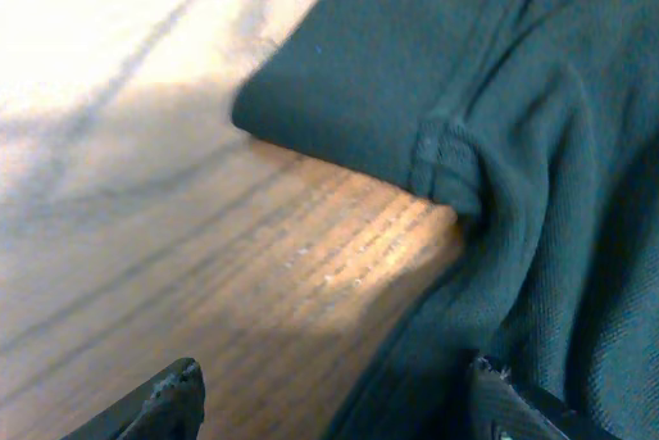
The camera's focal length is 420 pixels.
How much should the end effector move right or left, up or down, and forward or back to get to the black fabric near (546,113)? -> Right by 6.3 centimetres, up by 4.9 centimetres and forward by 5.6 centimetres
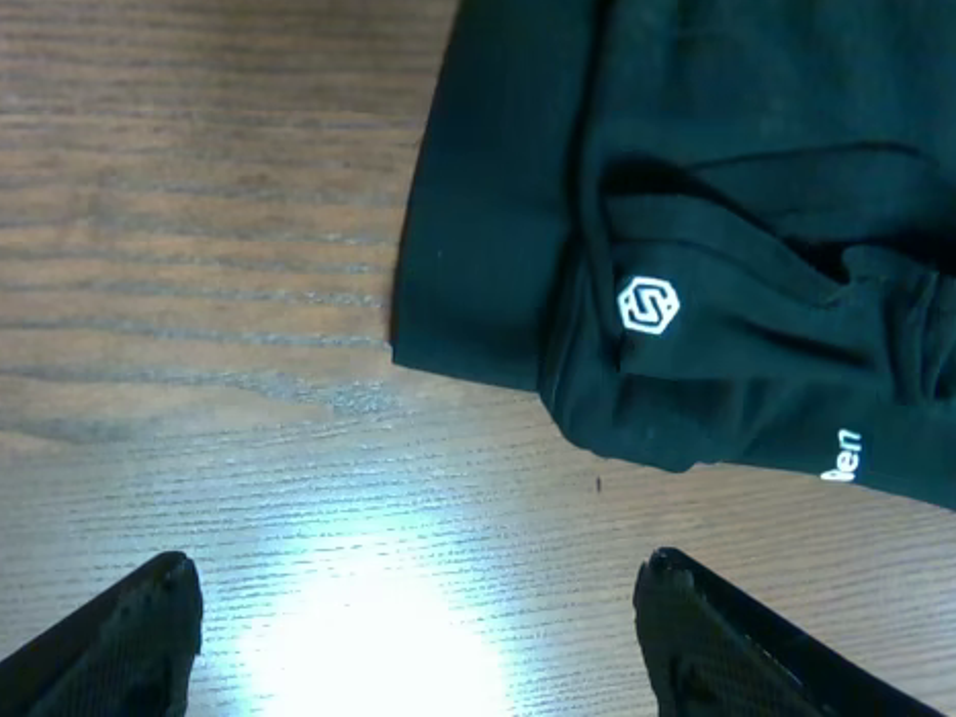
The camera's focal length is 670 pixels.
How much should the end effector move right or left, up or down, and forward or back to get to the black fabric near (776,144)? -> Right by 12.4 centimetres, up by 3.5 centimetres and forward by 16.7 centimetres
